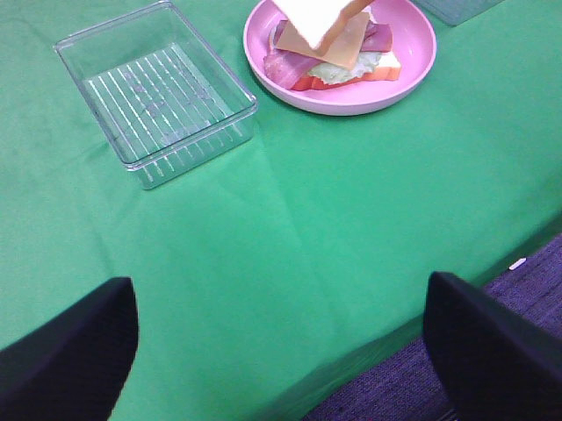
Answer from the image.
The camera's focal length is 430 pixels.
Need to align with the plate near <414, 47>: what's my horizontal and vertical correction? (Unit: metres)

0.159 to the right, then 0.049 up

In the gripper's camera frame: up or down to point at the sandwich near <299, 63>?

up

Is the gripper currently to the right of the sandwich near <299, 63>, so that it must move left?

No

What is the depth gap between the gripper fingertips and the sandwich near <299, 63>, along the approach direction only? (Unit: metres) Leave out the unit.

0.372

